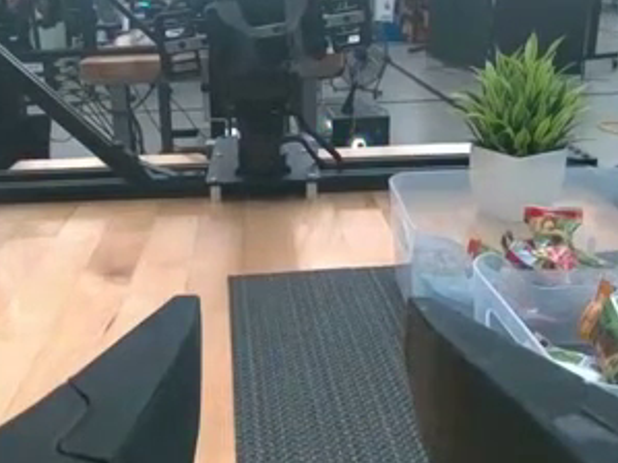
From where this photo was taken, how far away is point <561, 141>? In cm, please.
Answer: 63.7 cm
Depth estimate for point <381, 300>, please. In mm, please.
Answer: 513 mm
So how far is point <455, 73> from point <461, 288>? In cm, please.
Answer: 519.7 cm
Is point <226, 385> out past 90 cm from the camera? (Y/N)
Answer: N
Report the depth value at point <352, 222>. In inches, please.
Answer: 26.2 in
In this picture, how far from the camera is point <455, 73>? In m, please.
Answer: 5.363 m
